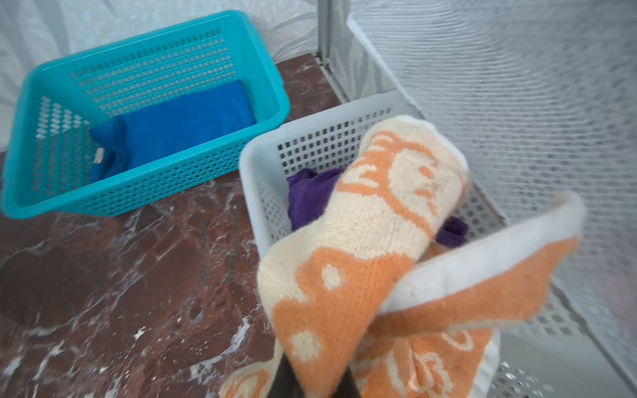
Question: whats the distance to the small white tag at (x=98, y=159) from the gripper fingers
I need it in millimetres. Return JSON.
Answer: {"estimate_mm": 425}

